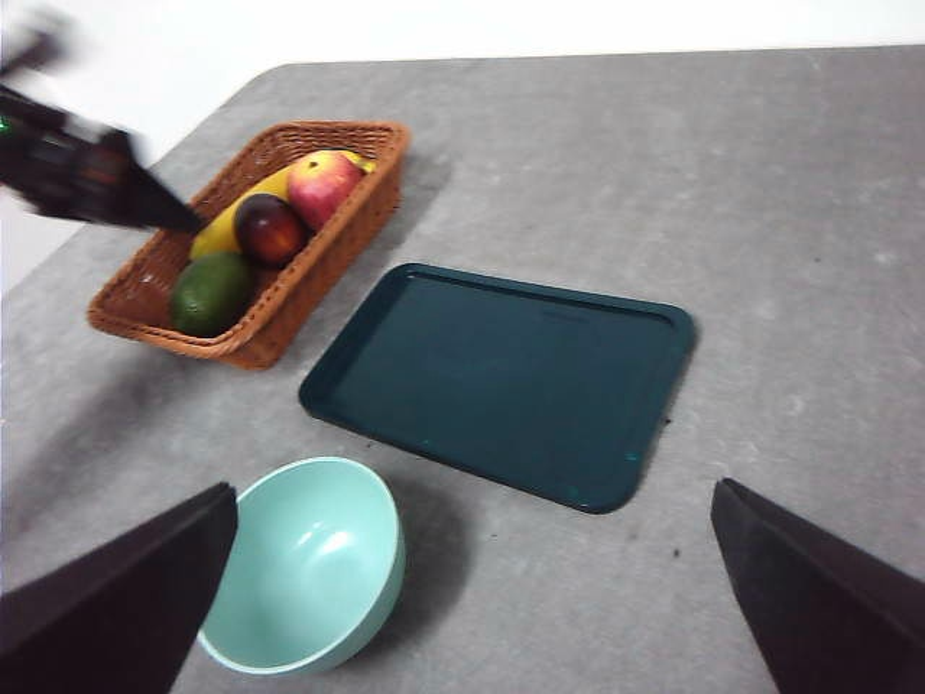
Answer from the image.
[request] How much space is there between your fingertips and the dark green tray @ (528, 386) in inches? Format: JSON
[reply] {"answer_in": 13}
